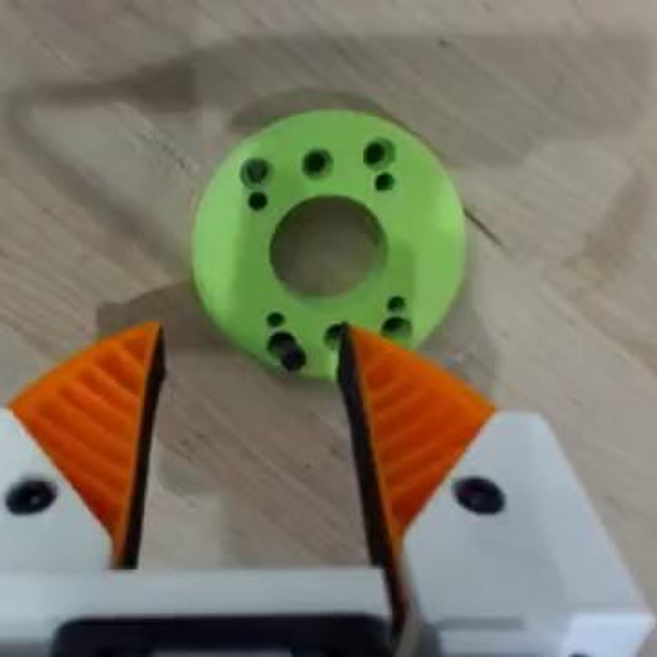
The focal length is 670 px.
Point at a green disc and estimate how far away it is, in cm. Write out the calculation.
Position in the image: (380, 170)
Opposite edges: (197, 288), (455, 193)
Apparent size = sqrt((455 - 197)^2 + (288 - 193)^2) = 275 px
Actual size: about 8.8 cm
Distance = focal length * actual size / apparent size = 670 * 8.8 / 275 = 21.4 cm
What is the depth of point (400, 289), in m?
0.219
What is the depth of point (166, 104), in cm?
22.3
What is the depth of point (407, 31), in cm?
21.5
